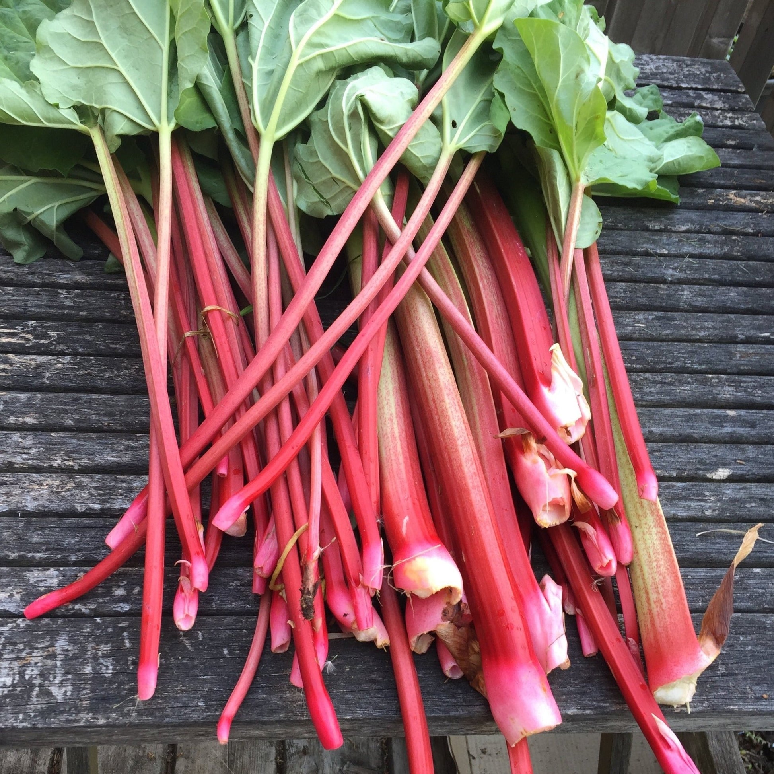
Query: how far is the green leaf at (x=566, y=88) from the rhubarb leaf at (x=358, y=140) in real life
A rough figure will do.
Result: 188mm
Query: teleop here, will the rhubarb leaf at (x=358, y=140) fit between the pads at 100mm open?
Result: Nope
